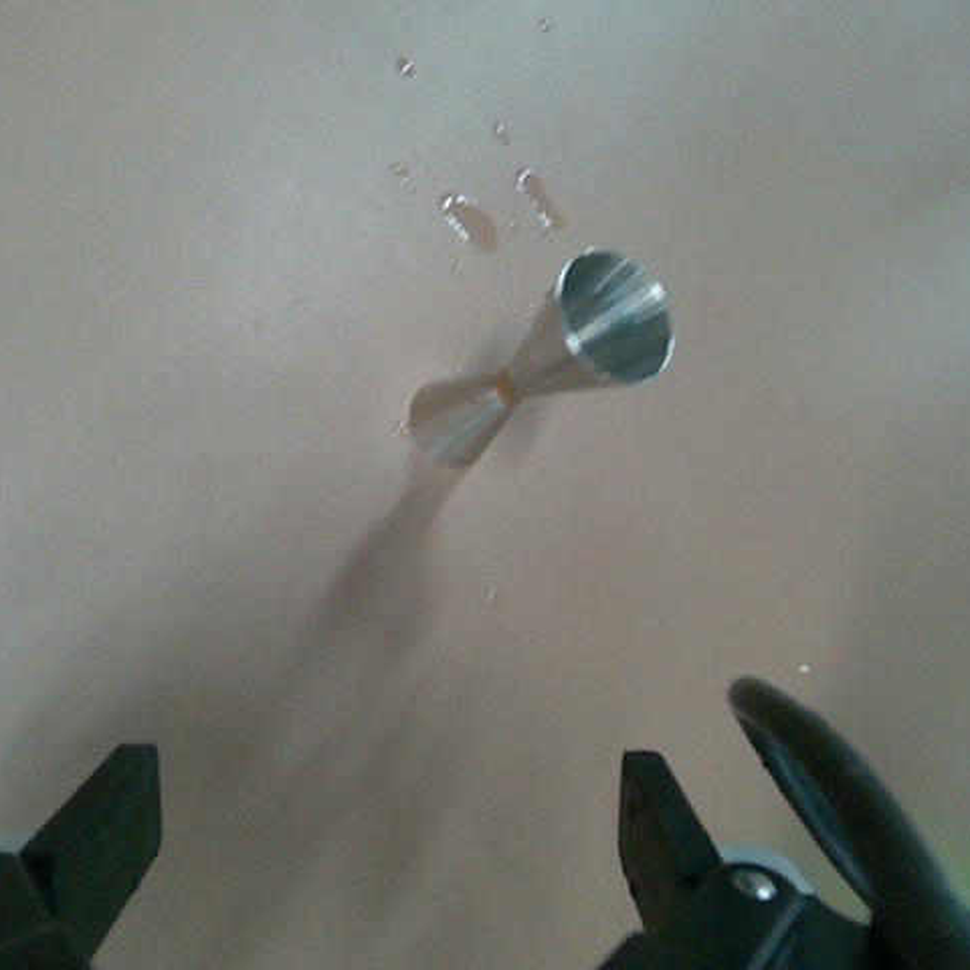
**Question:** Q: lateral offset of the jigger near (601, 328) from the end effector's fingertips. No need to be exact.
**Answer:** I'd say 68 mm to the right.

**Question:** How much reach is still needed along the approach axis to get level with the jigger near (601, 328)? No need to be exact.
**Answer:** 127 mm more.

